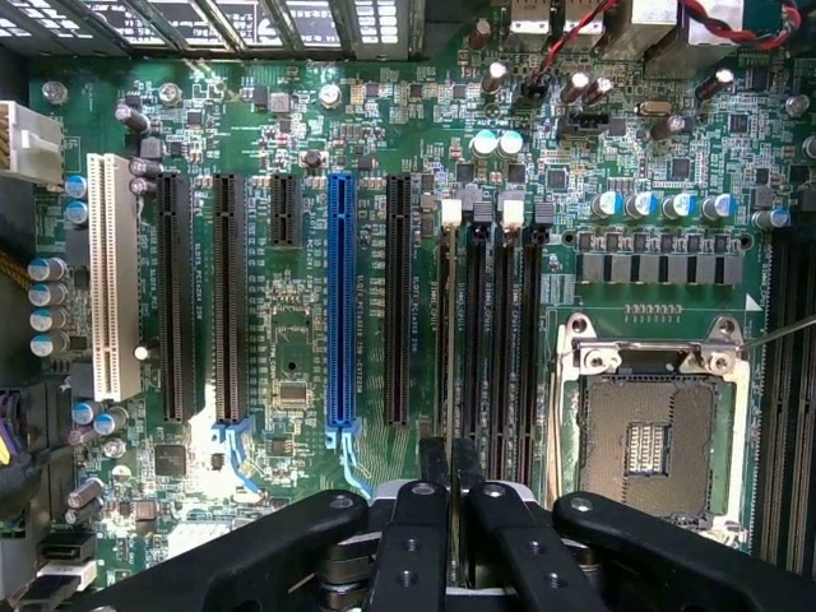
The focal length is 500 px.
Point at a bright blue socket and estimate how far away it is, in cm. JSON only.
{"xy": [339, 301], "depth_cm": 17.9}
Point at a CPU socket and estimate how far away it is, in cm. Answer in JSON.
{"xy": [654, 440], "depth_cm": 18.9}
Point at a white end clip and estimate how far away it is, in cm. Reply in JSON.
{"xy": [449, 212], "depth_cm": 17.0}
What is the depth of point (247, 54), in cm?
17.9
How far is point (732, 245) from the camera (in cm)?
18.5
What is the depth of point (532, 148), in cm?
18.2
